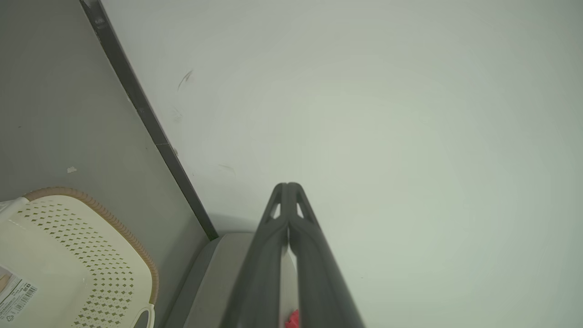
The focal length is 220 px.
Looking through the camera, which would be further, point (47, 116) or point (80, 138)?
point (80, 138)

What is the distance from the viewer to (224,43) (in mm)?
470

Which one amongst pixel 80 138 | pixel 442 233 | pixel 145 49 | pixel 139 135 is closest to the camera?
pixel 80 138

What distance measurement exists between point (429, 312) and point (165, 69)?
1382mm

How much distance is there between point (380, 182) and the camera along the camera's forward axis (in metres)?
0.62

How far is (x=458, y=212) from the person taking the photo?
645 millimetres

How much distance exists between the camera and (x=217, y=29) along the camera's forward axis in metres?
0.46

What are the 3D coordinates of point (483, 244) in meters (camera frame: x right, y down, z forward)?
(0.636, 0.280, 0.704)

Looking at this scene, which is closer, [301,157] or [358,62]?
[358,62]

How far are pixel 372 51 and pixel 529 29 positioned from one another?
29.1 centimetres

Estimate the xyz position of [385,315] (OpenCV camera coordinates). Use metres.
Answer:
(0.457, 0.745, 1.038)

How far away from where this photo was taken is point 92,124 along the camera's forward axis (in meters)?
0.46

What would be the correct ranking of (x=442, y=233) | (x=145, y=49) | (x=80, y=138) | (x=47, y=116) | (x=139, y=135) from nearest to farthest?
(x=47, y=116) < (x=80, y=138) < (x=145, y=49) < (x=139, y=135) < (x=442, y=233)

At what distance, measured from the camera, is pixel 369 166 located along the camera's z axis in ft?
1.96

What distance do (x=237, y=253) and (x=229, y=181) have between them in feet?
0.72

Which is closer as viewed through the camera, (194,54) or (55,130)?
(55,130)

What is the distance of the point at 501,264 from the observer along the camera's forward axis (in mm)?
749

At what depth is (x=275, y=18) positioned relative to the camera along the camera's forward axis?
1.428ft

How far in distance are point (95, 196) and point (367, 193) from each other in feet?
2.17

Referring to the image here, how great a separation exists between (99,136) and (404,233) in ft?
2.87

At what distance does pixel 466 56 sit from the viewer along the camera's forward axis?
1.394 ft

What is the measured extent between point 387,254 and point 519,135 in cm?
52.5

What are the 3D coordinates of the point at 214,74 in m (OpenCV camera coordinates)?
(-0.172, -0.193, 0.510)
